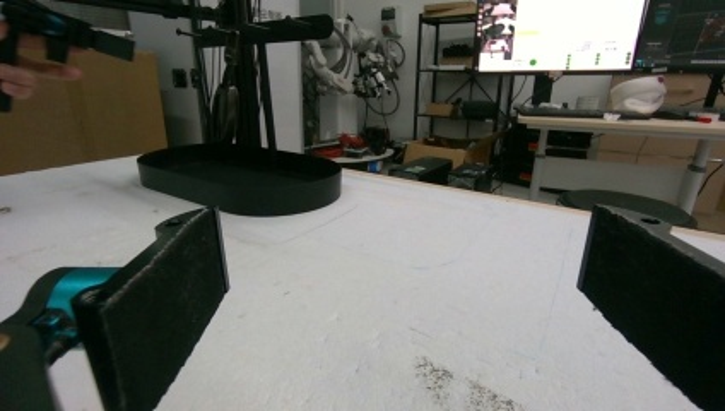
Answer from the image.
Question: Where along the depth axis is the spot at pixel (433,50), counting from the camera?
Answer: roughly 316.3 cm

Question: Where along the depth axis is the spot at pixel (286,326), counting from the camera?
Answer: roughly 21.0 cm

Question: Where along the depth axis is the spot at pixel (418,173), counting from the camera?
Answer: roughly 171.5 cm

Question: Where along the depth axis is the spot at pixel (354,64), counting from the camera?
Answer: roughly 305.7 cm

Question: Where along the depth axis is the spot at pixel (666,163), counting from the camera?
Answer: roughly 188.8 cm

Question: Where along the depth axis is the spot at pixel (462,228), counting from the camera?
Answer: roughly 34.5 cm

